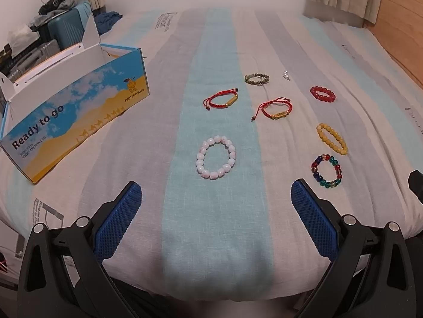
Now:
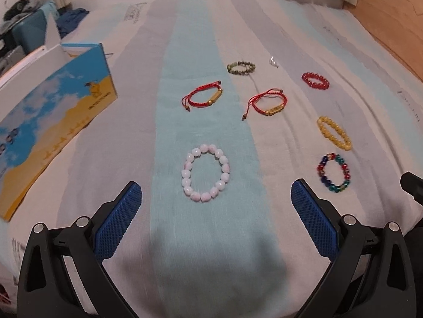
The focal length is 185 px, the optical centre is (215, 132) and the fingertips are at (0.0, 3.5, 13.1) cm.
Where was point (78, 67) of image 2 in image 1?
[119, 65]
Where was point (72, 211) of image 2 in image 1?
[101, 181]
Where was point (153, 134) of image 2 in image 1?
[176, 126]
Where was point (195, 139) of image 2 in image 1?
[211, 132]
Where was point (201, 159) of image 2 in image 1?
[214, 147]
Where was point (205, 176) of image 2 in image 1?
[216, 160]
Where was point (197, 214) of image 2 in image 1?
[205, 189]
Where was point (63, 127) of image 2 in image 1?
[101, 111]
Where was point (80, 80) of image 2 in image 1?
[120, 76]
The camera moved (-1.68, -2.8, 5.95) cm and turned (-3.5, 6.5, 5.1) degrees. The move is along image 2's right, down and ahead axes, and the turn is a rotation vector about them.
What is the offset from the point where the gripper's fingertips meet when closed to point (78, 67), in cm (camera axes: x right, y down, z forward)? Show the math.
In image 1: (119, 65)
Lens distortion: too large to triangulate
Depth ≈ 21.2 cm
Right of the camera ≈ -21.1 cm
Down from the camera ≈ -10.0 cm
Offset = (right, down, depth) - fingertips = (-21.1, -10.0, 21.2) - (0.0, 3.5, 13.1) = (-21.1, -13.5, 8.1) cm
Would closing now pinch that exact spot? no
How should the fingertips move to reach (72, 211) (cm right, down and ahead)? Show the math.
In image 1: (101, 181)
Lens distortion: too large to triangulate
Depth ≈ 17.2 cm
Right of the camera ≈ -18.8 cm
Down from the camera ≈ 10.3 cm
Offset = (right, down, depth) - fingertips = (-18.8, 10.3, 17.2) - (0.0, 3.5, 13.1) = (-18.8, 6.8, 4.1) cm
Would closing now pinch that exact spot? no
